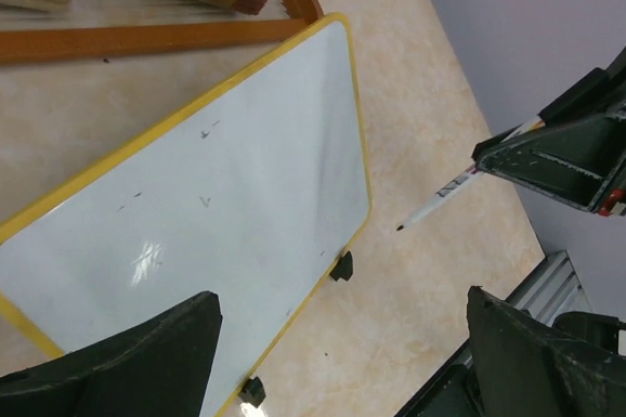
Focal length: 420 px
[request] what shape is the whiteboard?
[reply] rectangle with rounded corners
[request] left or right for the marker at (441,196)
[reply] Right
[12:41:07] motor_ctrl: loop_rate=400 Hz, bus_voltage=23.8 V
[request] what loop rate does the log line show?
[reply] the loop rate is 400 Hz.
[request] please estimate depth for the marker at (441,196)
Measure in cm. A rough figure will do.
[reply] Around 31 cm
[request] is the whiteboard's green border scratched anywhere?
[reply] the border isn't green, it's yellow.
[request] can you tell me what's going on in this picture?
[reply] a black robot gripper is holding a marker over a beige surface, next to a yellow-edged whiteboard with a few small marks on it.
